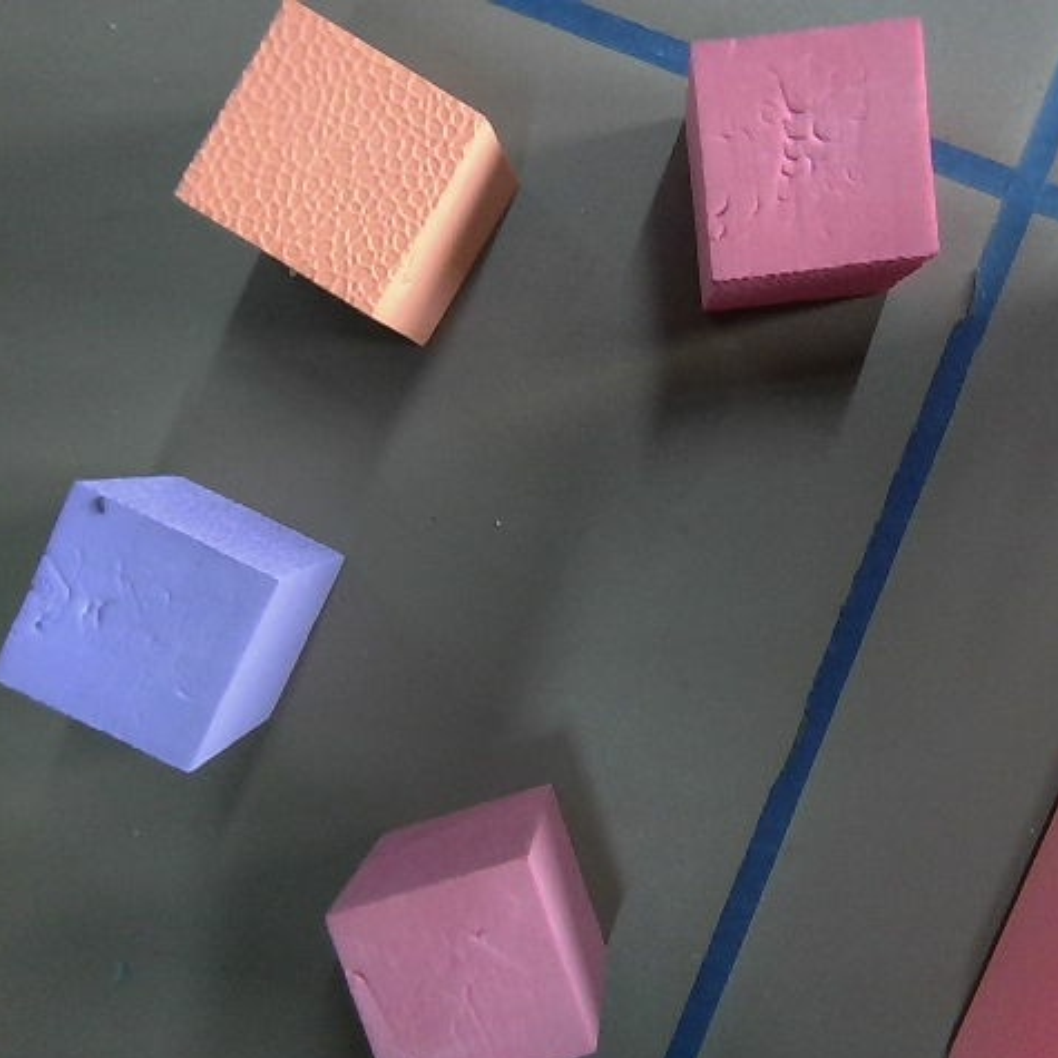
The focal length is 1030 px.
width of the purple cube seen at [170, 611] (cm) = 8
